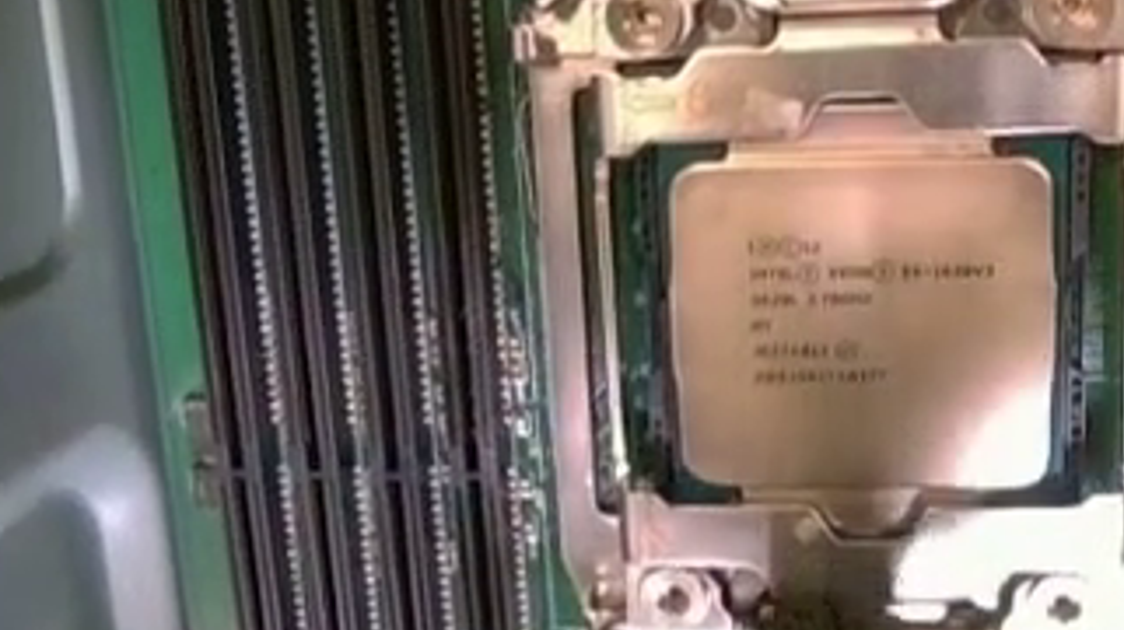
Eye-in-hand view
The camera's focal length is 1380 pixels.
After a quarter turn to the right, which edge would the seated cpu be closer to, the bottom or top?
Bottom.
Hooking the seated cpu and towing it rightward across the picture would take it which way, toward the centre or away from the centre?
Away from the centre.
